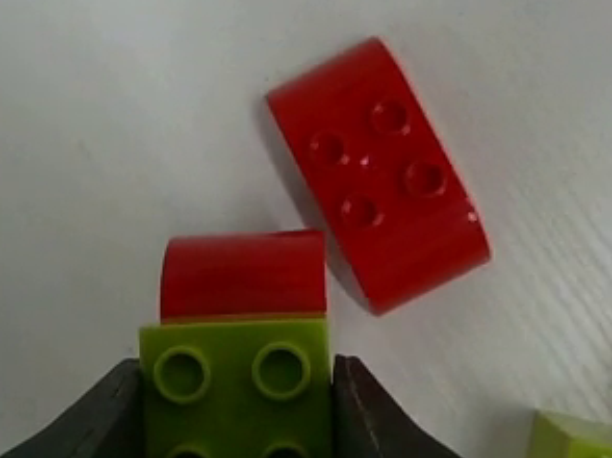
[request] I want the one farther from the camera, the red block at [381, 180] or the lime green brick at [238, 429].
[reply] It's the red block.
